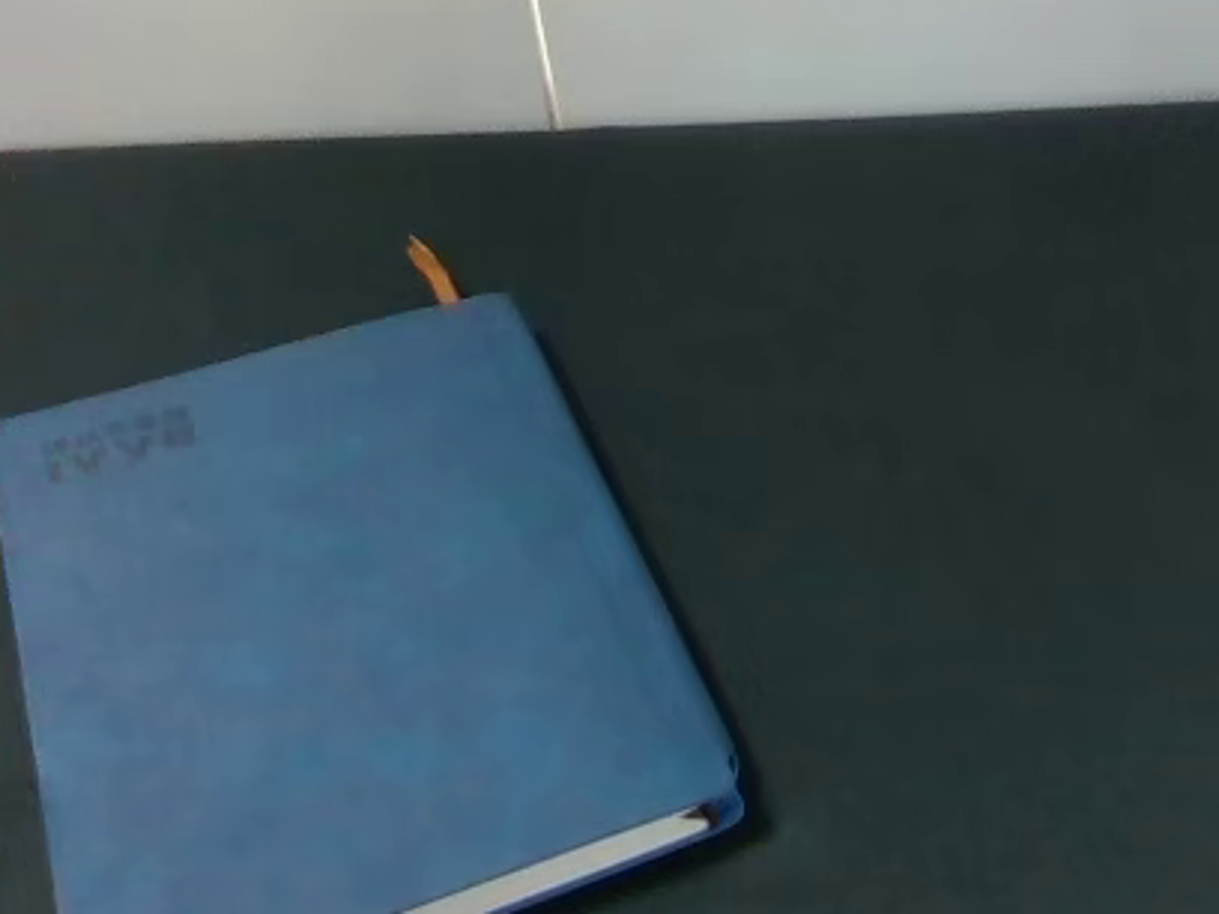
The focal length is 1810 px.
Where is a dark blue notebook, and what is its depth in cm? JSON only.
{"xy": [330, 646], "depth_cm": 46.1}
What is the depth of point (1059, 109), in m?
0.670
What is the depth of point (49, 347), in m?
0.563
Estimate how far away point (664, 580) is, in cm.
49.9
